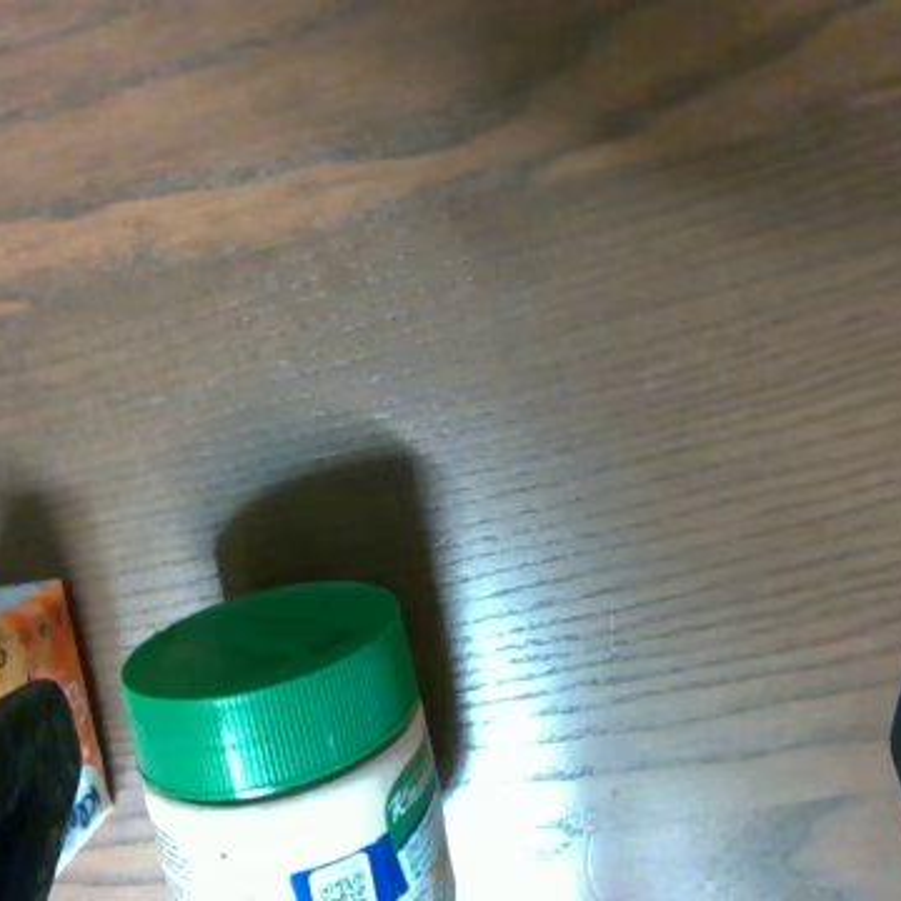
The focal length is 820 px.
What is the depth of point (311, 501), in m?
0.220
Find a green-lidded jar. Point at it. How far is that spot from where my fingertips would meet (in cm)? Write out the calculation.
Where the fingertips would meet: pixel (466, 745), depth ≈ 9.5 cm
Green-lidded jar: pixel (271, 692), depth ≈ 15.8 cm
Forward = object depth − fingertip depth = 15.8 − 9.5 = 6.3 cm
Right of the fingertips ≈ -3.8 cm
Down from the fingertips ≈ 1.3 cm
Straight-line distance = √(forward² + right² + down²) = √(6.3² + (-3.8)² + 1.3²) = 7.5 cm
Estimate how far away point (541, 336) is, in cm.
20.8
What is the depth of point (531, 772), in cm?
23.0
